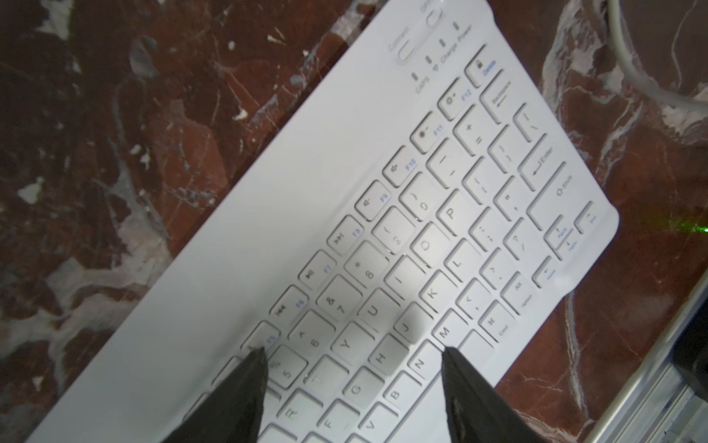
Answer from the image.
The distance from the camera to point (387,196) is 9.8cm.
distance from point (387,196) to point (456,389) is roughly 6.5cm
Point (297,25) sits 8.7cm from the camera.
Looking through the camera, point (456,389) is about 7.9cm away.
